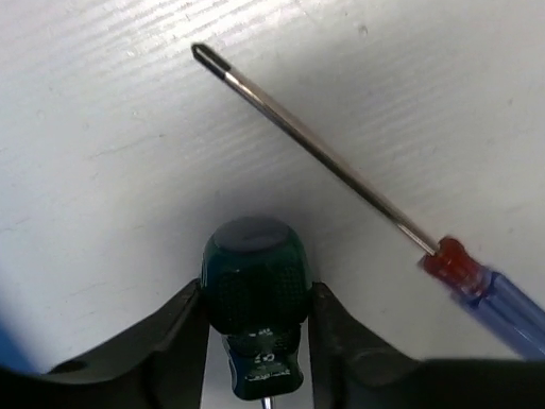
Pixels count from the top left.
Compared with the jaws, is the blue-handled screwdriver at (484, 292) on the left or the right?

right

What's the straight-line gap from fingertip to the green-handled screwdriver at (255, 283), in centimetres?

2.9

